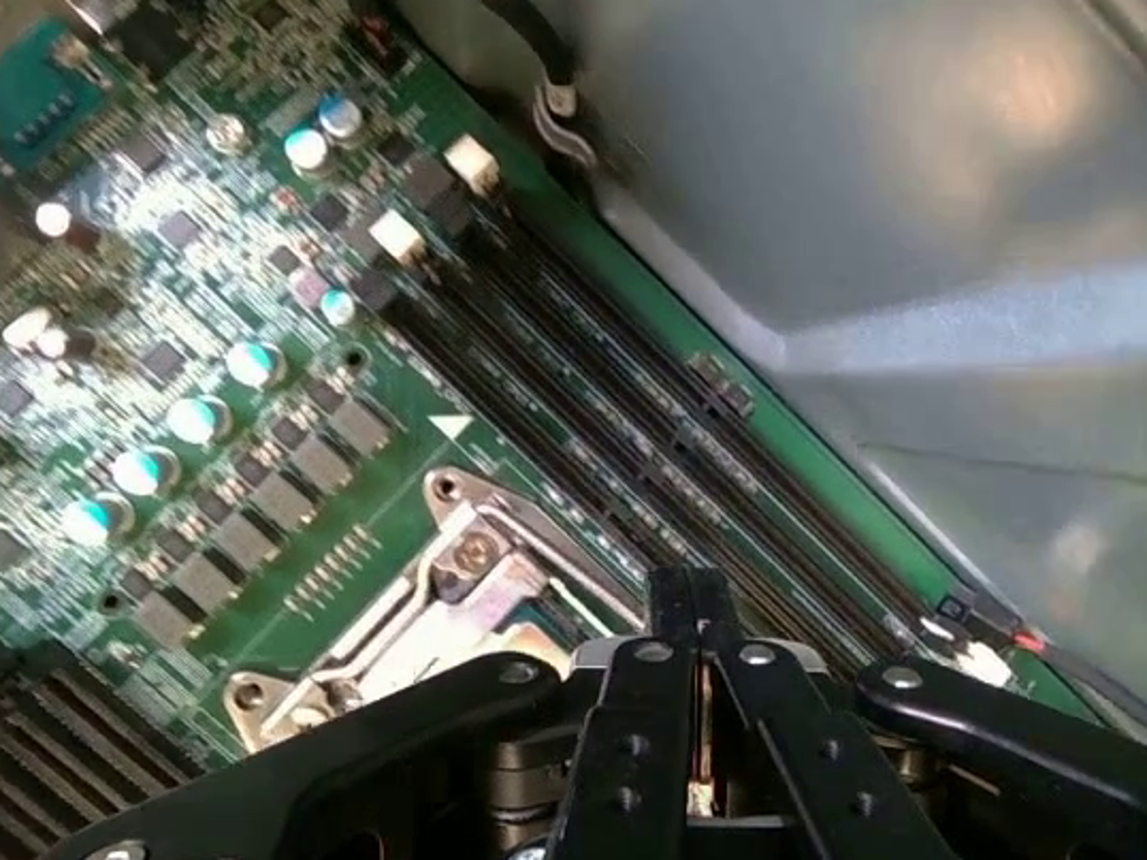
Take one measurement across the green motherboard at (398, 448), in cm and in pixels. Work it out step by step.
Physical size ≈ 13.4 cm
Edge pixels: (138, 710), (610, 237)
Size in the image = √((610 − 138)² + (710 − 237)²) = 668 px
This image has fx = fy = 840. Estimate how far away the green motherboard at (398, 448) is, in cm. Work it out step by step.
Depth = focal length × physical size ÷ size in the image = 840 × 13.4 ÷ 668 = 16.9 cm
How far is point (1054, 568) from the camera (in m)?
0.147
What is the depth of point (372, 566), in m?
0.170
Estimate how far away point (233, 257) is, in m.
0.169
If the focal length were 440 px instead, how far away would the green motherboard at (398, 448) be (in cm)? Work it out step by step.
Depth = focal length × physical size ÷ size in the image = 440 × 13.4 ÷ 668 = 8.8 cm
